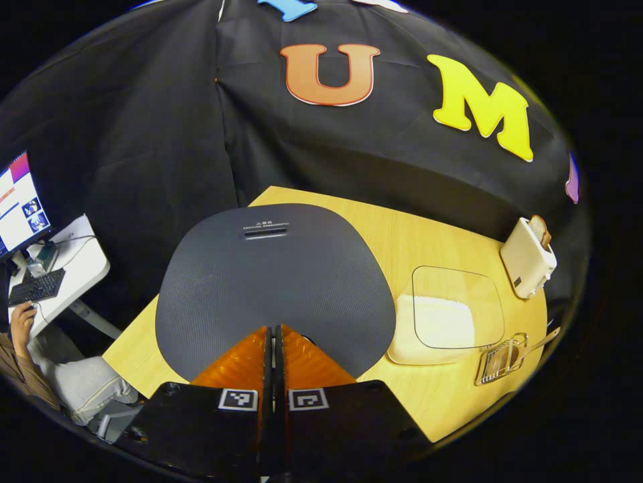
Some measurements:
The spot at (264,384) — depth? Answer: That's 7.0 centimetres.
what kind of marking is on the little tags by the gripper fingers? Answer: black and white square codes
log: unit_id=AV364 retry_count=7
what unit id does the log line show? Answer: the unit id is AV364.
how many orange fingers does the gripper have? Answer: two
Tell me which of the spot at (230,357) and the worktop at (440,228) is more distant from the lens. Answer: I think the worktop at (440,228).
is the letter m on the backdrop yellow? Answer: yes, it is
